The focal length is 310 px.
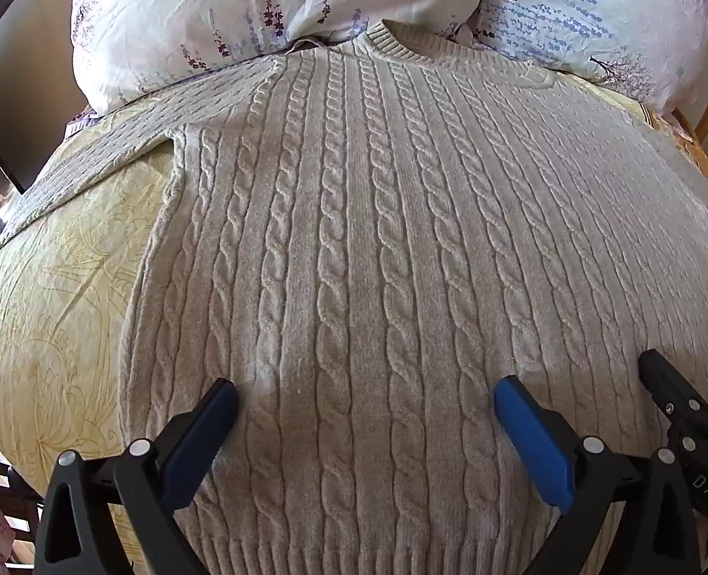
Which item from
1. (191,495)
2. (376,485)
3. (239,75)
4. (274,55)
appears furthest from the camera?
(274,55)

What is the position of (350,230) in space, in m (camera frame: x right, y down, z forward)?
(-0.002, -0.026, 0.141)

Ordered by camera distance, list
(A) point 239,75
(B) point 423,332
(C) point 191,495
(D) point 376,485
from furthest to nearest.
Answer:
(A) point 239,75, (B) point 423,332, (D) point 376,485, (C) point 191,495

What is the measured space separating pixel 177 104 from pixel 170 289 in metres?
0.229

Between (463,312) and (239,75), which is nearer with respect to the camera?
(463,312)

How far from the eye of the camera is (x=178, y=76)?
25.9 centimetres

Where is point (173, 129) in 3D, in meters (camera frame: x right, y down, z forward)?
(-0.136, -0.119, 0.179)

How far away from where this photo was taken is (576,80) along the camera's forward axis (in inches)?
10.76

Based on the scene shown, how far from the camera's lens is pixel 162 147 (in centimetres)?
20.4

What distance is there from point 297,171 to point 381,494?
163 millimetres

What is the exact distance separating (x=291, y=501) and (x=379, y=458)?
0.118 feet

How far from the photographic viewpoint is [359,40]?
0.251m

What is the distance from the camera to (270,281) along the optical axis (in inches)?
5.11

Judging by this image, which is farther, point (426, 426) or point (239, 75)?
point (239, 75)

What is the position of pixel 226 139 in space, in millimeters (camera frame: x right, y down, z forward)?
(-83, -95, 171)

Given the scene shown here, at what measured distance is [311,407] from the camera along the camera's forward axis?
10.4cm

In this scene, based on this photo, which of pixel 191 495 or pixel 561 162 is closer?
pixel 191 495

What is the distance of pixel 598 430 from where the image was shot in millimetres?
89

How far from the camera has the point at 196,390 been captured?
0.108m

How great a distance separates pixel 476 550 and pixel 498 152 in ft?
0.703

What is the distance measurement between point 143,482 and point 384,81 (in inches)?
11.56

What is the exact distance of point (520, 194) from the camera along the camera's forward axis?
0.499 ft

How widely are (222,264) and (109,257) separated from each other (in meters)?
0.096
